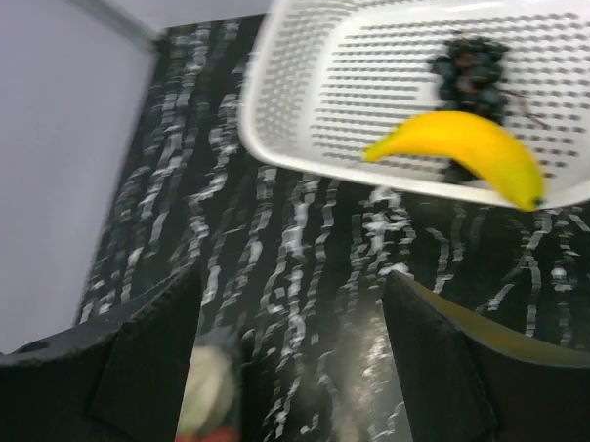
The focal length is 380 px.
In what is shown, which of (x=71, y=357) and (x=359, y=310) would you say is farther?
(x=359, y=310)

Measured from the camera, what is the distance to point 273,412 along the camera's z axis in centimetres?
42.5

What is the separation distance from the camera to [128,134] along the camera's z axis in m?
0.690

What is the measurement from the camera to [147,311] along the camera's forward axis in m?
0.099

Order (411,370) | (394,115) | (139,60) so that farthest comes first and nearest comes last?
(139,60) > (394,115) > (411,370)

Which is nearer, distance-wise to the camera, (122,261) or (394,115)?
(394,115)

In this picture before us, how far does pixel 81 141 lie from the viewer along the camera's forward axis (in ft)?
2.219

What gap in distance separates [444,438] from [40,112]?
2.392 feet

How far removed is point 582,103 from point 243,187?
0.373 metres

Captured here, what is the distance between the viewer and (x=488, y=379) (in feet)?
0.222

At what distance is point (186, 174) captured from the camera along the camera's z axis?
58.4 cm

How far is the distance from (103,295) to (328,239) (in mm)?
424

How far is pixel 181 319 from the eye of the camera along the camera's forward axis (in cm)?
12.2

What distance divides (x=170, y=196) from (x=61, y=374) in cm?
55.9

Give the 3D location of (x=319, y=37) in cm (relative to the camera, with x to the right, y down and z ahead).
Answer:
(3.0, -22.3, 46.7)

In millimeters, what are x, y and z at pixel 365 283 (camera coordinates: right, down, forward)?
(74, 66, 400)

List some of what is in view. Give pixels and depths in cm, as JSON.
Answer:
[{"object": "yellow toy banana", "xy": [462, 146], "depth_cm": 29.6}, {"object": "white lattice plastic basket", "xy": [304, 106], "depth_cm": 47.1}]

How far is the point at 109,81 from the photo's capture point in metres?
0.695
